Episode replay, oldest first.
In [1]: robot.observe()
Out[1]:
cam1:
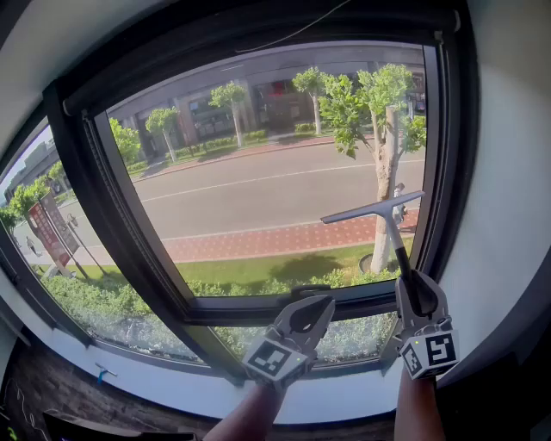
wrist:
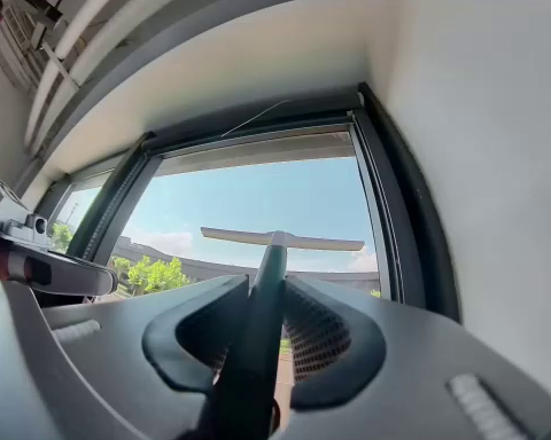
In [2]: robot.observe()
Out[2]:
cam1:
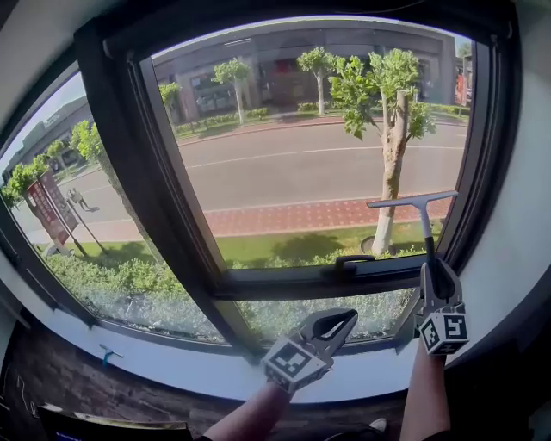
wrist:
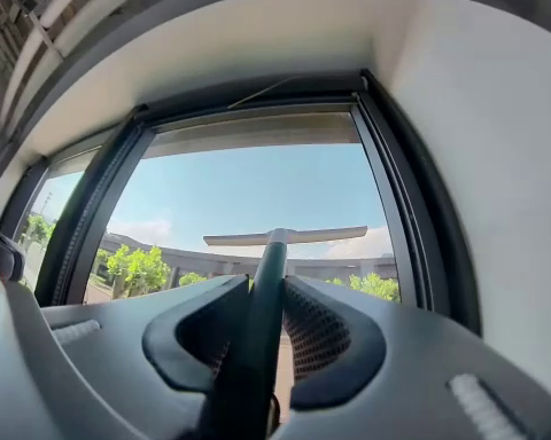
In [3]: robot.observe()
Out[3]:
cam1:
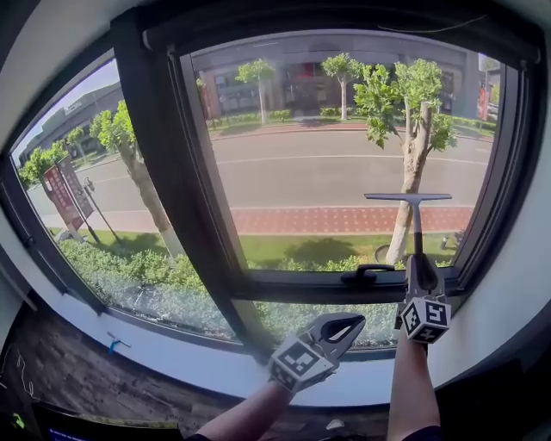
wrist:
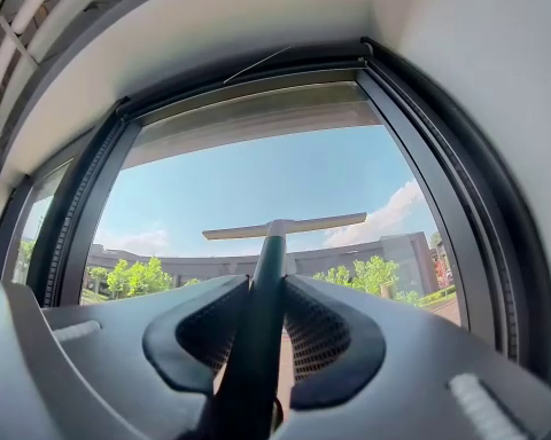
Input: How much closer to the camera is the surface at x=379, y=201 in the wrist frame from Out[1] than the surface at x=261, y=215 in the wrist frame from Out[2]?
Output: 18.4 cm
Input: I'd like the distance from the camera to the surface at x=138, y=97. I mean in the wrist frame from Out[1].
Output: 46.1 cm
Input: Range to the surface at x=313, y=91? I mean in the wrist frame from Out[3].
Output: 44.0 cm
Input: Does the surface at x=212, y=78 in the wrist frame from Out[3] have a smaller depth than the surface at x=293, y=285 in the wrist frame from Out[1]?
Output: nope
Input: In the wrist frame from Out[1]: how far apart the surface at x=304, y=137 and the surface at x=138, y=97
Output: 67.5 cm
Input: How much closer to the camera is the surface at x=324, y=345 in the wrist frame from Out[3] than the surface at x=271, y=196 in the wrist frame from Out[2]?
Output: 41.5 cm
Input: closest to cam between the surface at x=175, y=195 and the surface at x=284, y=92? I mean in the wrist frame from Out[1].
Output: the surface at x=284, y=92
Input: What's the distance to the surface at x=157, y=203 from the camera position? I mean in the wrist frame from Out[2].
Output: 51.2 cm
